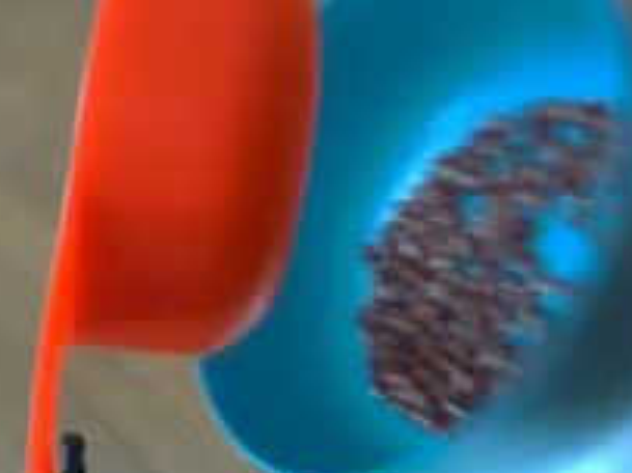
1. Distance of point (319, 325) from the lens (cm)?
It's 36.6 cm away.
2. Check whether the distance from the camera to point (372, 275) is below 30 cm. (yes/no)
No.
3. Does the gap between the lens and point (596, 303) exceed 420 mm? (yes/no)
No.
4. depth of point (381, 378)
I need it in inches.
13.9 in.
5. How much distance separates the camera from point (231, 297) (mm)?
Roughly 141 mm.
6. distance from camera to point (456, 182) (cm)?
Estimated at 36.2 cm.
